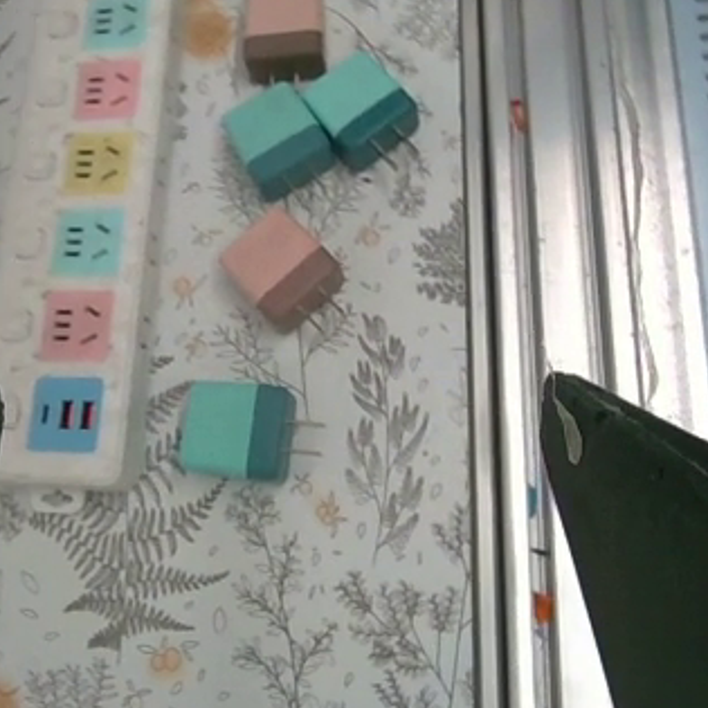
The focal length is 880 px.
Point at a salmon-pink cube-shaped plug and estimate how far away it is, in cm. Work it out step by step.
Location: (279, 266)
Edge pixels: (244, 232), (319, 306)
Size in pixels = √((319 - 244)² + (306 - 232)²) = 105 px
Physical size ≈ 5.0 cm
Depth = focal length · physical size / size in pixels = 880 · 5.0 / 105 = 41.9 cm
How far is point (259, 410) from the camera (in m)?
0.39
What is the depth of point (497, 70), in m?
0.45
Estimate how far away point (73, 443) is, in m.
0.40
